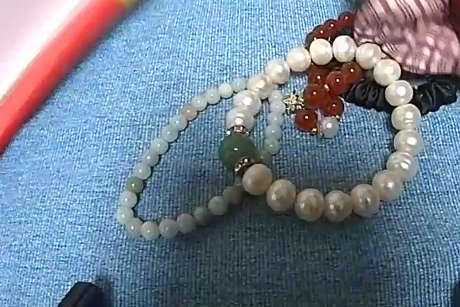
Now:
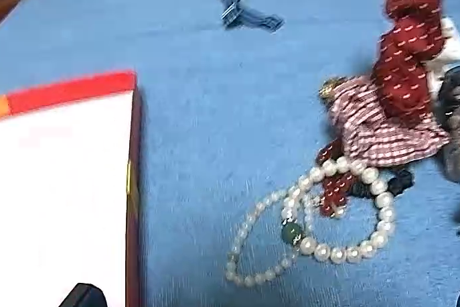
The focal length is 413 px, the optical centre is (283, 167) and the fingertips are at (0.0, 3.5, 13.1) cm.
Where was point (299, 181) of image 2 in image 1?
[269, 67]
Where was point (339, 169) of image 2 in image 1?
[337, 55]
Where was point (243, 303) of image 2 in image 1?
[137, 261]
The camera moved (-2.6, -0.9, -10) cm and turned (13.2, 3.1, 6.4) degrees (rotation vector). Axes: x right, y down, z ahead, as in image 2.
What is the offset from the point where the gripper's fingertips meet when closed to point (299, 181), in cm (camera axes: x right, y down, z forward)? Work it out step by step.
Match in image 1: (269, 67)
Lens distortion: small
Corrected for the turn = (269, 67) rotated by (-13.2, -3.1, -6.4) degrees = (242, 167)
Parallax in x = 242 − 299 = -57 px
Pixels from centre = 242 − 283 = -41 px
Depth = (focal length × move right − pixels from centre × move ahead) ÷ parallax = (413 × (-2.6) − (-41) × (-10)) ÷ (-57) = (-1073.8 − 410) ÷ (-57) = -1483.8 ÷ (-57) = 26.0 cm
Right of the camera = (x − centre x) × depth ÷ focal length = (299 − 283) × 26.0 ÷ 413 = 1.0 cm
Down from the camera = (y − centre y) × depth ÷ focal length = (181 − 167) × 26.0 ÷ 413 = 0.9 cm
Offset = (right, down, depth) − fingertips = (1.0, 0.9, 26.0) − (0.0, 3.5, 13.1) = (1.0, -2.6, 12.9) cm
Is that point where the fingertips would close? no
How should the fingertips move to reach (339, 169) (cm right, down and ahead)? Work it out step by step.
Match in image 1: (337, 55)
Lens distortion: small
Corrected for the turn = (337, 55) rotated by (-13.2, -3.1, -6.4) degrees = (306, 149)
Parallax in x = 306 − 339 = -33 px
Pixels from centre = 306 − 283 = 23 px
Depth = (focal length × move right − pixels from centre × move ahead) ÷ parallax = (413 × (-2.6) − 23 × (-10)) ÷ (-33) = (-1073.8 − (-230)) ÷ (-33) = -843.8 ÷ (-33) = 25.6 cm
Right of the camera = (x − centre x) × depth ÷ focal length = (339 − 283) × 25.6 ÷ 413 = 3.5 cm
Down from the camera = (y − centre y) × depth ÷ focal length = (169 − 167) × 25.6 ÷ 413 = 0.1 cm
Offset = (right, down, depth) − fingertips = (3.5, 0.1, 25.6) − (0.0, 3.5, 13.1) = (3.5, -3.4, 12.5) cm
Is that point where the fingertips would close? no
